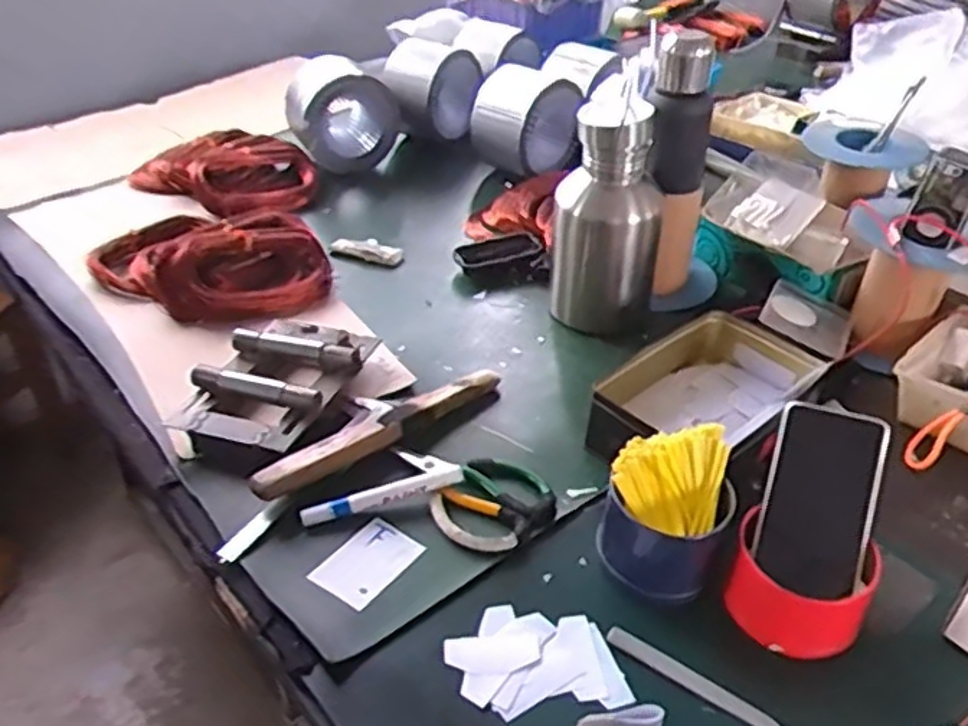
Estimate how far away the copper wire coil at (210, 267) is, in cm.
98.7
